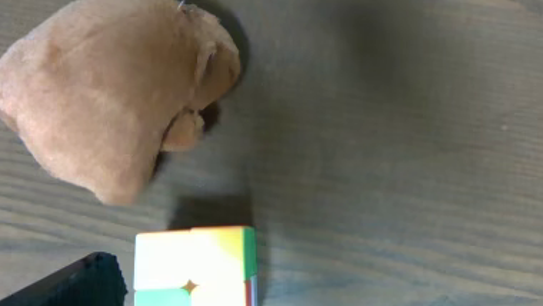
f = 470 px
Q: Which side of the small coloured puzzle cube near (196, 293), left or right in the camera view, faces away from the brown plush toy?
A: right
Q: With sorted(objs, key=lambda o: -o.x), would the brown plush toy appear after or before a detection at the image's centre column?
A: after
